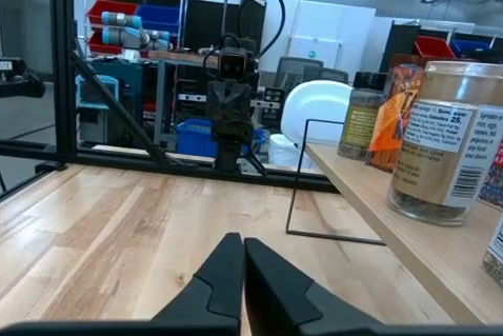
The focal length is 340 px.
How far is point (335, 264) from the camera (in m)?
0.471
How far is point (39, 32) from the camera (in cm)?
499.8
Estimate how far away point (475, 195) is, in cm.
24.0
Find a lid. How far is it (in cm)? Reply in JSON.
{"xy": [369, 80], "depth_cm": 40.8}
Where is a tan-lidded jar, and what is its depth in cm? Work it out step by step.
Pixel: (467, 98)
Endpoints: (427, 221), (479, 63)
Size in pixels = √((479 − 427)² + (221 − 63)²) = 166 px
Real size ≈ 10.9 cm
Distance = focal length × real size / size in pixels = 340 × 10.9 / 166 = 22.3 cm
